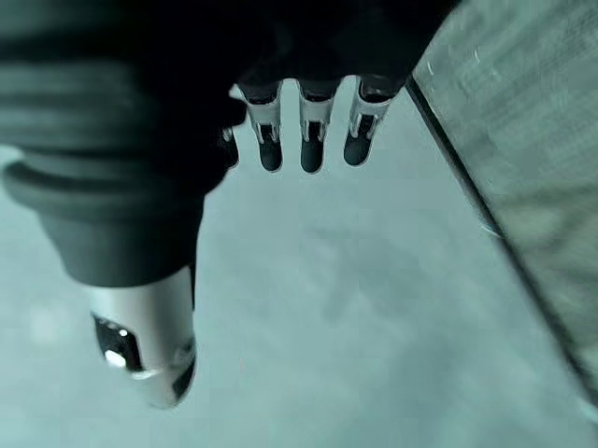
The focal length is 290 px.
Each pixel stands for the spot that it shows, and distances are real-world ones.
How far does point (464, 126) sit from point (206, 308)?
2.273 feet

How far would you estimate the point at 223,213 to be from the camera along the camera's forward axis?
1.061 feet

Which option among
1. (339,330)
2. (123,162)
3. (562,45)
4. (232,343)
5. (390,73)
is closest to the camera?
(123,162)

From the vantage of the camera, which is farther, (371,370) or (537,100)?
(537,100)

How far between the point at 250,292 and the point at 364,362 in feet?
0.545

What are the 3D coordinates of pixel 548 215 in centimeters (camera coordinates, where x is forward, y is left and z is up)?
(59.2, -52.8, 4.7)

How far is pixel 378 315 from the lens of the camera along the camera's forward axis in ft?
1.284

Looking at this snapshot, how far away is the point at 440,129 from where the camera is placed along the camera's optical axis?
2.265 feet

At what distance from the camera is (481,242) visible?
606 mm

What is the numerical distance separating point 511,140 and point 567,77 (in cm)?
13.1

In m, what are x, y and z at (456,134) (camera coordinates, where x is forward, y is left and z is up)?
(0.680, -0.394, 0.238)

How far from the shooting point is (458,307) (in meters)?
0.488

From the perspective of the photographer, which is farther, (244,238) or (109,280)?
(244,238)

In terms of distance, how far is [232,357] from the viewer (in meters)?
0.278

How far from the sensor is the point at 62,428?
0.204 metres

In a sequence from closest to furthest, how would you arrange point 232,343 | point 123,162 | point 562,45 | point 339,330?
point 123,162 < point 232,343 < point 339,330 < point 562,45

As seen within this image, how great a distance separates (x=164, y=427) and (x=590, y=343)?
30.79 inches

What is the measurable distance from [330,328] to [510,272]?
1.678 feet

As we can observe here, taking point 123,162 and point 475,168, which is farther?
point 475,168

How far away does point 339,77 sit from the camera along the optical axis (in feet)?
0.316

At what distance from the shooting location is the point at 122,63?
0.043 metres

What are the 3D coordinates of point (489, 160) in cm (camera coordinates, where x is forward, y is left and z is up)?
(64.5, -44.5, 17.1)

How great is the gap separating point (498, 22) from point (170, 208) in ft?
2.679
